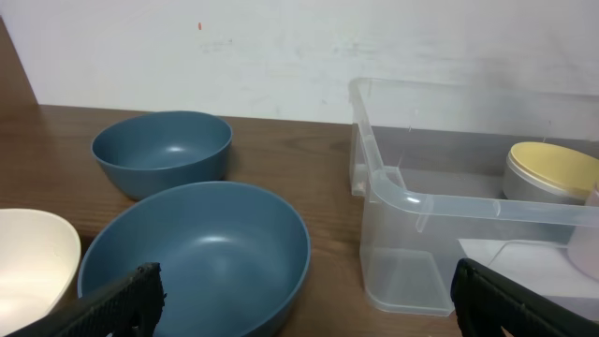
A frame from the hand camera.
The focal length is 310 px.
What's the depth to point x=166, y=272 (mm)? Answer: 285 mm
how far away is point x=203, y=216 from point x=241, y=47
Report lengths in mm. Answer: 350 mm
Please give distance of point x=184, y=112 from point x=197, y=242. Report lengths in mm. Answer: 225 mm
Say the depth of point x=241, y=47. Report lengths in mm. Answer: 541 mm
Assess if point x=197, y=242 is at a larger distance from the camera than point x=535, y=146. Write 1 for yes and 0 for no. Answer: 0
Estimate the true distance between point x=90, y=18 and point x=535, y=146. Report lengths in mm. Answer: 732 mm
Quick one: depth of point x=203, y=216 (mm)? Answer: 316 mm
Report the depth value at point x=184, y=112. Report lengths in mm. Answer: 456 mm
